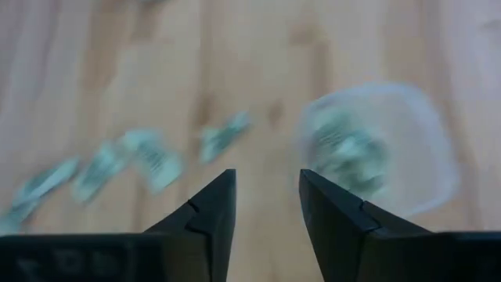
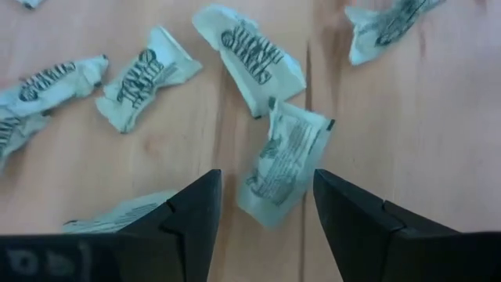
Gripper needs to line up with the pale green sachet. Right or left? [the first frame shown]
Left.

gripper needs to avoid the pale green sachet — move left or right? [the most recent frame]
Right.

